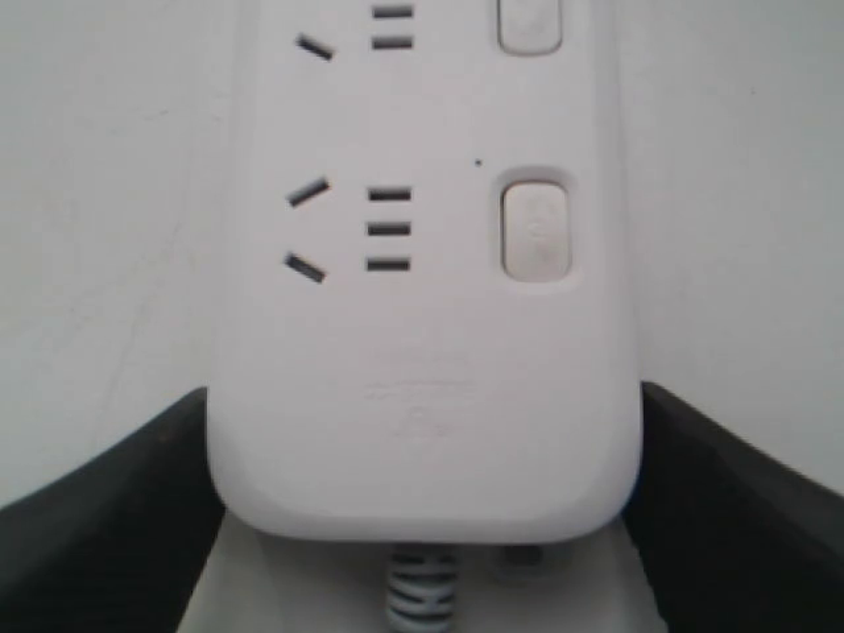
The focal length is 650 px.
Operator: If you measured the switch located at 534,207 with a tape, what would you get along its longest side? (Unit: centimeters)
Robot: Approximately 1.7 cm.
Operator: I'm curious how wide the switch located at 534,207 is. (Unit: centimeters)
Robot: Approximately 1.1 cm.
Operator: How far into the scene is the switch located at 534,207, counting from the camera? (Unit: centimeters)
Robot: Approximately 11.1 cm.
